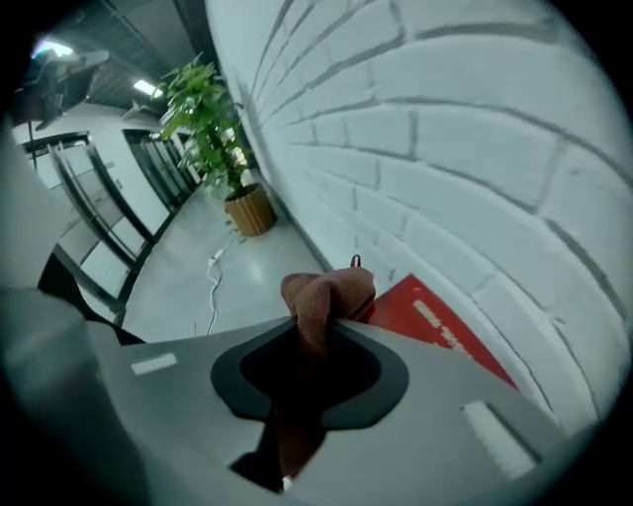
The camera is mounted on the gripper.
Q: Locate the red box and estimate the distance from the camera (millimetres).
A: (440, 320), 96 millimeters
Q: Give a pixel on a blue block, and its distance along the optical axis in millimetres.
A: Blue block not found
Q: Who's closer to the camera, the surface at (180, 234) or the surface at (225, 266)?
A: The surface at (225, 266)
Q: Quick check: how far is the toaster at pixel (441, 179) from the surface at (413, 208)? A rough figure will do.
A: Not in frame
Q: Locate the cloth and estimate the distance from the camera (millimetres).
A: (323, 293), 102 millimeters
